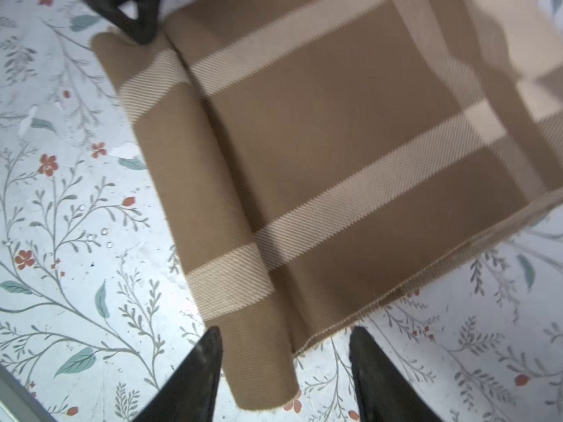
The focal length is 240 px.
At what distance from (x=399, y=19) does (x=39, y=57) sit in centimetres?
33.9

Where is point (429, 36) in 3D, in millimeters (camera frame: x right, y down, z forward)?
(129, -142, 201)

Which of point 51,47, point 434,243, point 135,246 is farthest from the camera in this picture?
point 51,47

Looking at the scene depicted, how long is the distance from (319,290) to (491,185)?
160 millimetres

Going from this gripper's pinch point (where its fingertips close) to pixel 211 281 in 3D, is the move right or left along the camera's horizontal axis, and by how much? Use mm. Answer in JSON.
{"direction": "left", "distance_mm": 51}

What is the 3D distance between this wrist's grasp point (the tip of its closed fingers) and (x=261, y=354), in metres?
0.073

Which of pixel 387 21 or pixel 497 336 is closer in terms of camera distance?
pixel 497 336

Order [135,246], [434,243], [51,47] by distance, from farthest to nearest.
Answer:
[51,47] > [135,246] > [434,243]

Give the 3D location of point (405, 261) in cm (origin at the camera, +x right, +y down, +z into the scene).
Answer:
(9.7, 3.7, 18.3)

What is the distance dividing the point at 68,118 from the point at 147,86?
0.095 m

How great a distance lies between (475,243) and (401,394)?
17.4 centimetres

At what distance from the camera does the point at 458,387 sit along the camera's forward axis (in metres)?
0.180

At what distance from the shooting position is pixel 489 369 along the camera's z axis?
0.181 metres

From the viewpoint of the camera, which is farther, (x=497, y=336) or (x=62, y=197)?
(x=62, y=197)

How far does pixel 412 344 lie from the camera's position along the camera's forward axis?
186 millimetres

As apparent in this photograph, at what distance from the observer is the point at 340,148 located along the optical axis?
19.8cm

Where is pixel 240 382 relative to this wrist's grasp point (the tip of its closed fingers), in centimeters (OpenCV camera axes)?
(-2.9, 5.6, 6.2)

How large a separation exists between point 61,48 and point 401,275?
364 millimetres

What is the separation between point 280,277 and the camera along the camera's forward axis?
188 mm

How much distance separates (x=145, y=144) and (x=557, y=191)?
1.092 ft

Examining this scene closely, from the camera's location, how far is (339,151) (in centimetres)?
19.8

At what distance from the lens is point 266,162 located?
20.2 cm

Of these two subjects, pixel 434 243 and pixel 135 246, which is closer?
pixel 434 243

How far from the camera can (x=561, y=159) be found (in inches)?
7.42

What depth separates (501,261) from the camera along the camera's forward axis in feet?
0.625

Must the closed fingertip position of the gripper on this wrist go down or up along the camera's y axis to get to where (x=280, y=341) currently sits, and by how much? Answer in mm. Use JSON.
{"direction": "down", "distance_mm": 32}

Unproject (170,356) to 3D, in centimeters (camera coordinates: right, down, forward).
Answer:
(-8.9, 10.8, 19.2)
